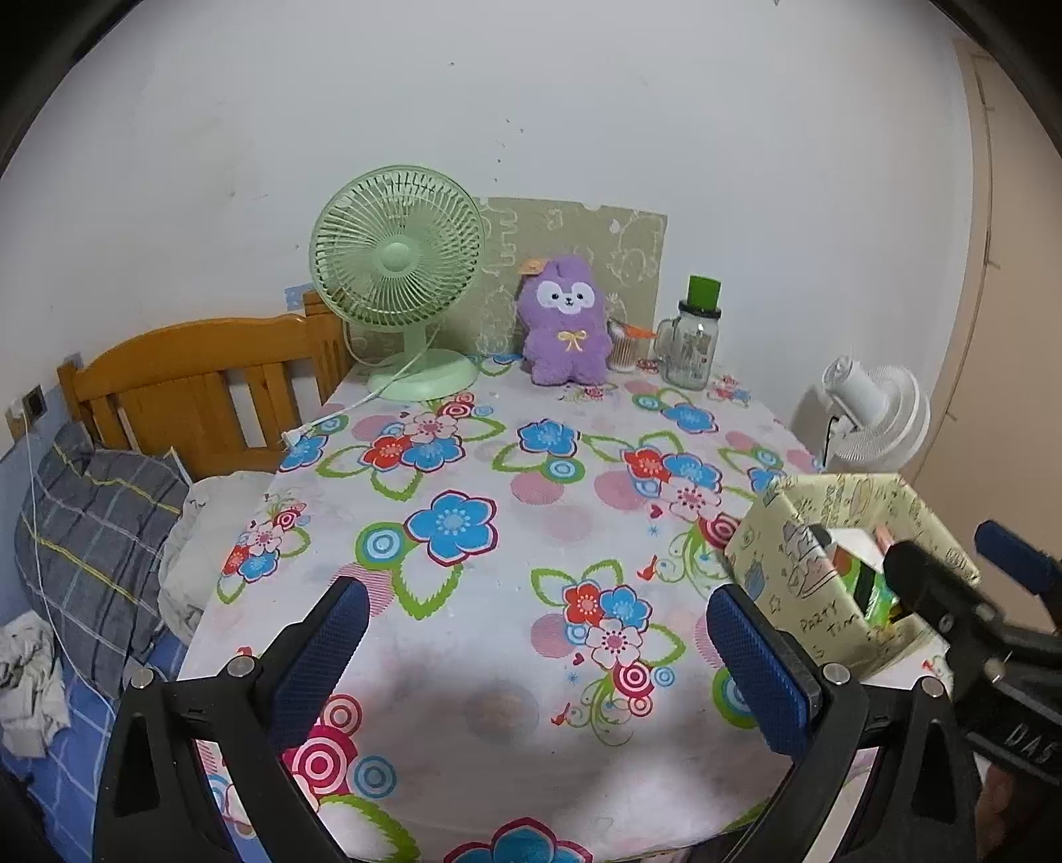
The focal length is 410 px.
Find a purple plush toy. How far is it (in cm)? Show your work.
Location: (562, 307)
Endpoints: (527, 327), (604, 316)
Size in pixels = √((604 - 527)² + (327 - 316)²) = 78 px
Physical size ≈ 12.1 cm
Distance from the camera = focal length · physical size / size in pixels = 410 · 12.1 / 78 = 63.6 cm
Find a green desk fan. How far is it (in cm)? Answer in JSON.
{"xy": [396, 247], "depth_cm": 39.3}
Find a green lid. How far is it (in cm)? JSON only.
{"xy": [702, 295], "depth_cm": 56.3}
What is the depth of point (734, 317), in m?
0.718
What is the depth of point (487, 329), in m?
0.699
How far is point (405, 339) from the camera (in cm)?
56.9
